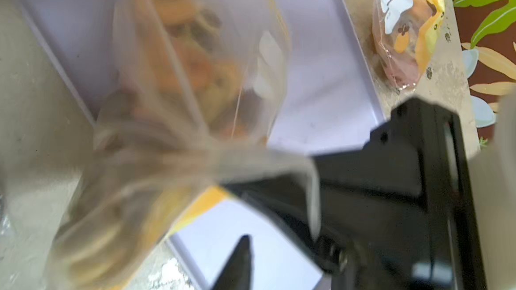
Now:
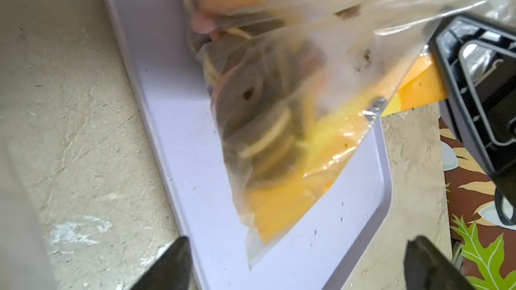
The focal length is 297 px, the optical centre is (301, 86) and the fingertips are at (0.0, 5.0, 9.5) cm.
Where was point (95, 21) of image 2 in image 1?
[71, 108]
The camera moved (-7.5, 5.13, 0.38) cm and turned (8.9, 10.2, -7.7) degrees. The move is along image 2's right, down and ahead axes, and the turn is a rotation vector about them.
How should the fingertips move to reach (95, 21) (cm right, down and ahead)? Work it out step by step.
Match in image 1: (71, 108)
Lens distortion: small
With the camera's turn undone = (71, 108) rotated by (-8.9, -10.2, 7.7) degrees = (-38, 122)
Shift in x = -38 - 95 = -133 px
Pixels from centre = -38 - 301 = -339 px
Depth = (focal length * move right - pixels from centre * move ahead) / shift = (297 * (-7.5) - (-339) * 0.38) / (-133) = (-2227.5 - (-128.82)) / (-133) = -2098.68 / (-133) = 15.8 cm
Right of the camera ≈ -11.0 cm
Down from the camera ≈ -3.2 cm
Offset = (right, down, depth) - fingertips = (-11.0, -3.2, 15.8) - (0.0, 5.0, 9.5) = (-11.0, -8.2, 6.3) cm
Is that point where the fingertips would close? no
